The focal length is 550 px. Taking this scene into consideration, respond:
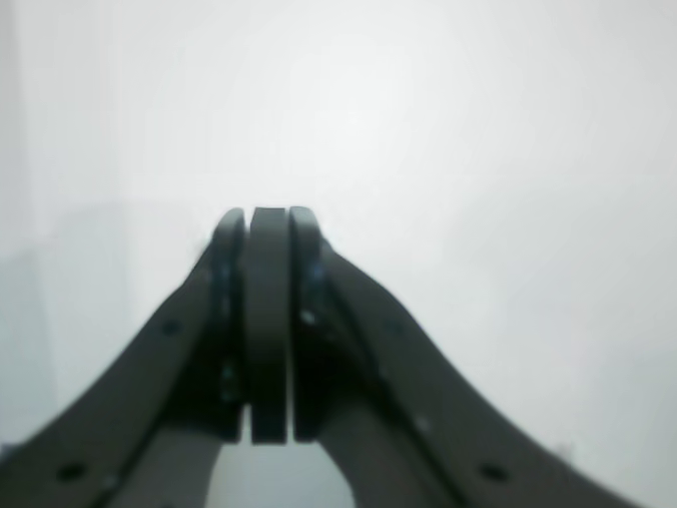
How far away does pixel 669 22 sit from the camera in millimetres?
147

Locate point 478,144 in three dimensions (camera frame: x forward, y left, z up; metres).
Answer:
(0.151, -0.037, 0.029)

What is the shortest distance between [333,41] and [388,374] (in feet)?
0.337

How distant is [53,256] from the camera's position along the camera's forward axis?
152mm

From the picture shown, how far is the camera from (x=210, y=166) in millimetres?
150

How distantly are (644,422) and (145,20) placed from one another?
18.1 cm

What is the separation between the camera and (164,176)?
15.0 cm

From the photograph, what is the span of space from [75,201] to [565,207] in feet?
0.443

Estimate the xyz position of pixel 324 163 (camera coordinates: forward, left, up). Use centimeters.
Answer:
(15.0, 0.4, 2.4)

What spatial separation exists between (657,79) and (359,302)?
4.47 inches

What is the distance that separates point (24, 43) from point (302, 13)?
0.074 metres

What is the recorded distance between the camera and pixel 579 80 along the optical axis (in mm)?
149

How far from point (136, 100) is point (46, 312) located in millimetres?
66

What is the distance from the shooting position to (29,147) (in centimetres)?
14.8

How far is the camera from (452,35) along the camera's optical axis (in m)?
0.147

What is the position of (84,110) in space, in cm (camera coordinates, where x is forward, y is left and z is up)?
(14.7, 6.8, 3.8)

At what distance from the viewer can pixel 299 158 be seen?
15.0cm

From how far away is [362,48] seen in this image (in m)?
0.147
